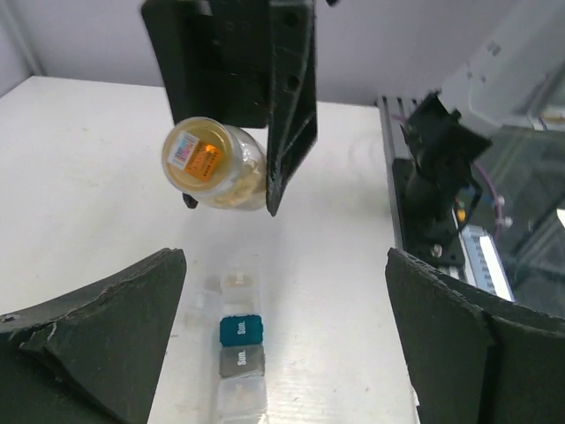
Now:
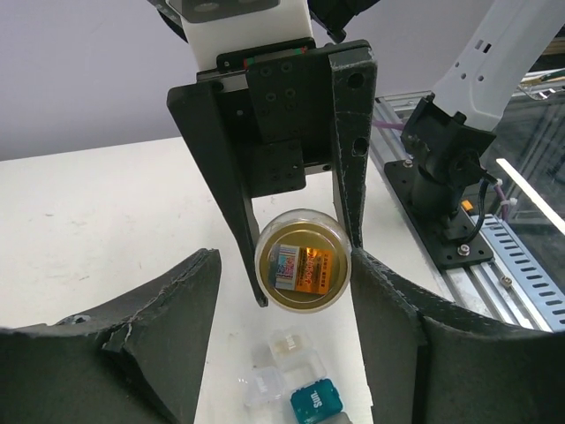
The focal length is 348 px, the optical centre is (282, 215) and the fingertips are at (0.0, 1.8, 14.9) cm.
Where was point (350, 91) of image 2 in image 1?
[286, 29]
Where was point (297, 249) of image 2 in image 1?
[197, 140]
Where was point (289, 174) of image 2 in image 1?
[251, 109]
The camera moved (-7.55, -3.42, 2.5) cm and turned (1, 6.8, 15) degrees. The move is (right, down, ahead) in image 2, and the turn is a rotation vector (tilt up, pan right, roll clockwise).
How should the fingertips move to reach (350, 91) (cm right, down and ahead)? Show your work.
Match in image 1: (286, 29)
Lens distortion: small
Without the rotation = (286, 29) rotated by (-1, -6.8, -15) degrees = (197, 45)
Disparity in x = 197 - 350 = -153 px
Pixels from centre = 197 - 282 = -85 px
Depth = (focal length · move right - pixels from centre · move ahead) / disparity = (348 · (-7.55) - (-85) · 2.5) / (-153) = (-2627.4 - (-212.5)) / (-153) = -2414.9 / (-153) = 15.8 cm
Right of the camera = (x - centre x) · depth / focal length = (350 - 282) · 15.8 / 348 = 3.1 cm
Down from the camera = (y - centre y) · depth / focal length = (91 - 215) · 15.8 / 348 = -5.6 cm
From the fingertips = (right, down, depth) - fingertips = (3.1, -5.6, 15.8) - (0.0, 1.8, 14.9) = (3.1, -7.4, 0.9) cm
Would closing now pinch that exact spot? no
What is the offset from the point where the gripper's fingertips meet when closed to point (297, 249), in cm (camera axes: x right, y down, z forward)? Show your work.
Match in image 1: (197, 140)
Lens distortion: small
Without the rotation = (197, 140) rotated by (-1, -6.8, -15) degrees = (136, 174)
Disparity in x = 136 - 297 = -161 px
Pixels from centre = 136 - 282 = -146 px
Depth = (focal length · move right - pixels from centre · move ahead) / disparity = (348 · (-7.55) - (-146) · 2.5) / (-161) = (-2627.4 - (-365)) / (-161) = -2262.4 / (-161) = 14.1 cm
Right of the camera = (x - centre x) · depth / focal length = (297 - 282) · 14.1 / 348 = 0.6 cm
Down from the camera = (y - centre y) · depth / focal length = (249 - 215) · 14.1 / 348 = 1.4 cm
From the fingertips = (right, down, depth) - fingertips = (0.6, 1.4, 14.1) - (0.0, 1.8, 14.9) = (0.6, -0.4, -0.8) cm
Would closing now pinch that exact spot? yes
